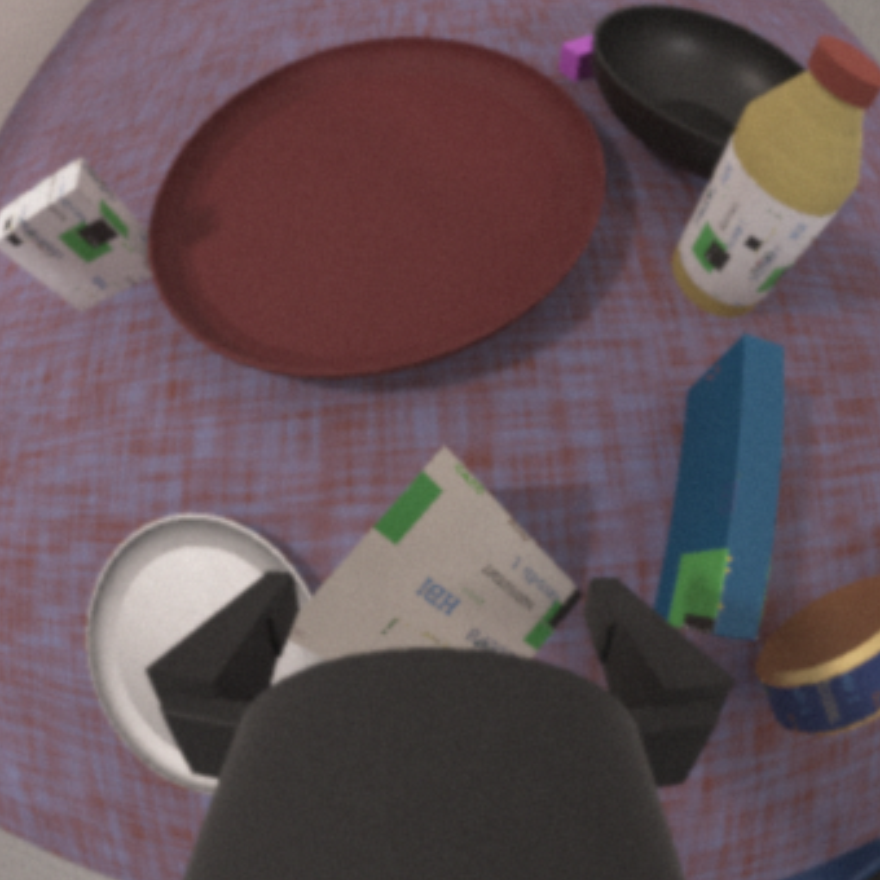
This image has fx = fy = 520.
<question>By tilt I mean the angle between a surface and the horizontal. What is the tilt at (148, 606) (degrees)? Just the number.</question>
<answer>0</answer>
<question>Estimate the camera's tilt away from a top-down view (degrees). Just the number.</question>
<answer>16</answer>
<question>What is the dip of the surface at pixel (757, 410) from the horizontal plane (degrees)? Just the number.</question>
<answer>2</answer>
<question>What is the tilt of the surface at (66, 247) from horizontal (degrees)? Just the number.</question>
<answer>90</answer>
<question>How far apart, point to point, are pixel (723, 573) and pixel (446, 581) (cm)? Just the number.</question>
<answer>10</answer>
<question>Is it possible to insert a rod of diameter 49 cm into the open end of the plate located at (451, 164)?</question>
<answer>no</answer>
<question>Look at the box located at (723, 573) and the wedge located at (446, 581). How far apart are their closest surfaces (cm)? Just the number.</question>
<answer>4</answer>
